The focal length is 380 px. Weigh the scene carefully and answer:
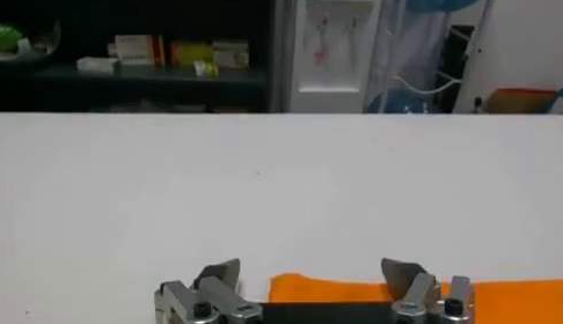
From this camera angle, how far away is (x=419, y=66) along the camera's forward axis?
1802 mm

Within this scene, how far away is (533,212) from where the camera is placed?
0.305 m

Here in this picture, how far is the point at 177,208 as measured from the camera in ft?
0.942

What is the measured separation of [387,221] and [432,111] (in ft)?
4.856

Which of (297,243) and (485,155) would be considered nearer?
(297,243)

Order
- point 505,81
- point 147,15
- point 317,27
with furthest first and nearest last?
point 505,81
point 147,15
point 317,27

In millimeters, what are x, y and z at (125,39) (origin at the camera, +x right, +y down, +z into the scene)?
(-596, -466, 1502)

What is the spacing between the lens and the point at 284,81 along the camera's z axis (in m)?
1.493

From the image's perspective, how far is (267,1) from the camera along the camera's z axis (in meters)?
1.562

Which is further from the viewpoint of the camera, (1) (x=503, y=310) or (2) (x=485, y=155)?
(2) (x=485, y=155)

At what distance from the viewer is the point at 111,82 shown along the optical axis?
143.4 cm

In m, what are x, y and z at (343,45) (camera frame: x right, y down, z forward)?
(0.223, -0.414, 1.378)

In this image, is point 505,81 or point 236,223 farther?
point 505,81

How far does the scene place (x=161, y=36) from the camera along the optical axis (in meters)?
1.546

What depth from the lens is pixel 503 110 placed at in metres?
1.880

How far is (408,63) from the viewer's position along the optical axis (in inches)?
70.46

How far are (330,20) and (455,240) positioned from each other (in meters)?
1.179

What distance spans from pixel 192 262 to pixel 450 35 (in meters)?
1.731

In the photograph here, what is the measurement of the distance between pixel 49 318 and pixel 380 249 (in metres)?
0.202

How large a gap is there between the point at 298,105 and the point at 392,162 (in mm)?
1118

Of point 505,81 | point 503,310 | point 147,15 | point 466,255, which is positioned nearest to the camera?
point 503,310

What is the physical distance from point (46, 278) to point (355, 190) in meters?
0.226

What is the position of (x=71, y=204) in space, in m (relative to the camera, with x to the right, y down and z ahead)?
(-0.155, 0.031, 0.285)
